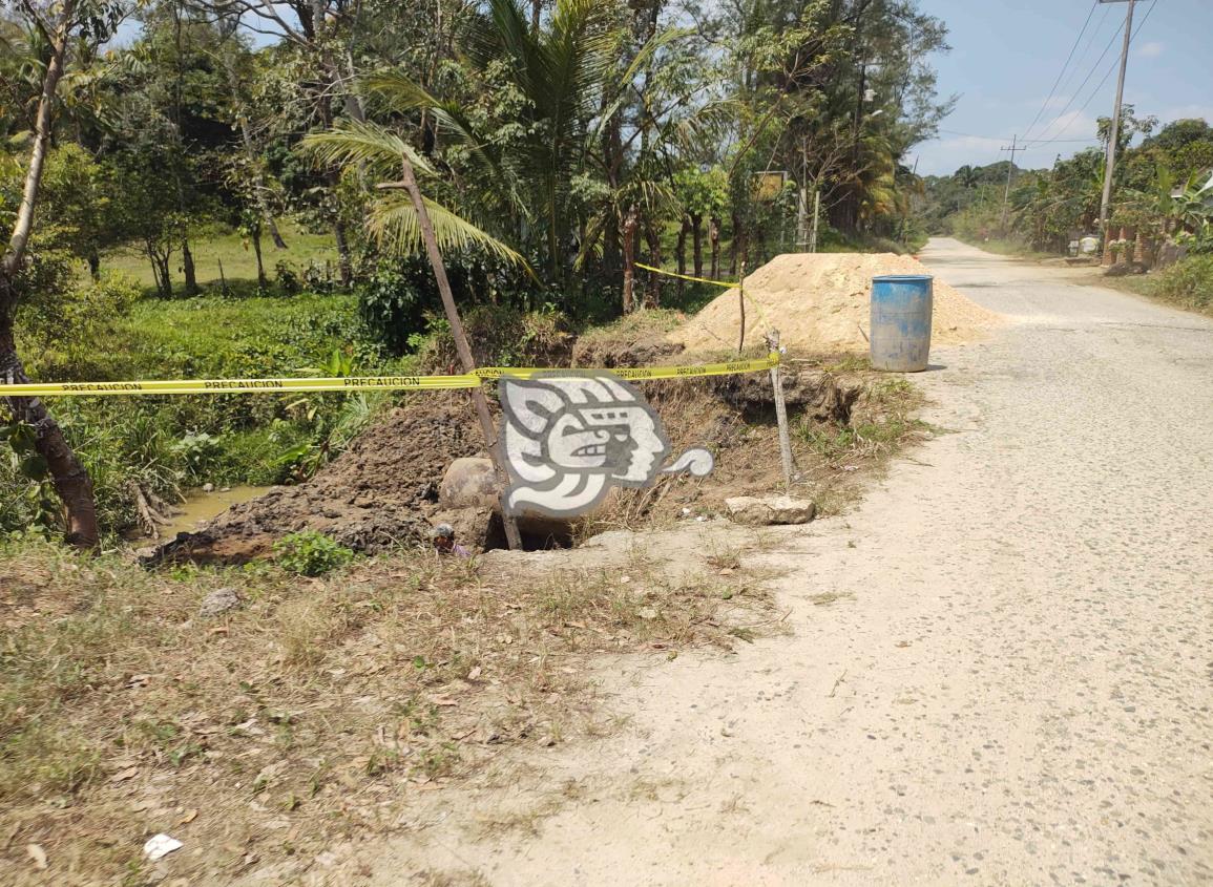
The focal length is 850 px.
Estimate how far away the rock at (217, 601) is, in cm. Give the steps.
Edge pixels: (199, 611), (241, 600)
True size ≈ 22.5 cm
Size in the image = √((241 - 199)² + (611 - 600)²) = 43 px
Depth = focal length · true size / size in the image = 850 · 22.5 / 43 = 444.8 cm
